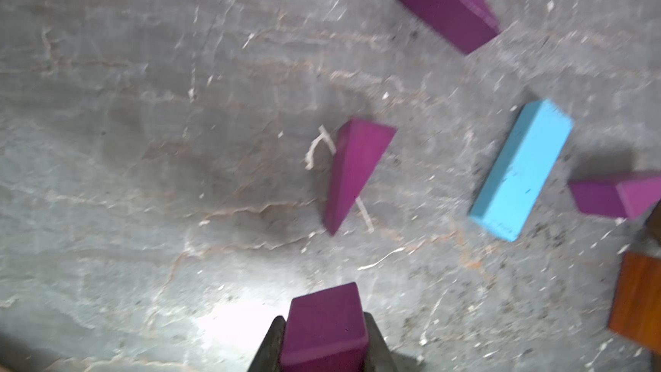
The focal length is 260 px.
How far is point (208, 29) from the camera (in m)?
0.144
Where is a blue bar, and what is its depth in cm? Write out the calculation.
Pixel: (528, 156)
Opposite edges: (490, 232), (553, 104)
Span in the image = √((553 − 490)² + (232 − 104)²) = 143 px
Actual span ≈ 8.9 cm
Depth = focal length × actual span ÷ span in the image = 260 × 8.9 ÷ 143 = 16.2 cm
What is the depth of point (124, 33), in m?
0.137
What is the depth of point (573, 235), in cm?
19.1
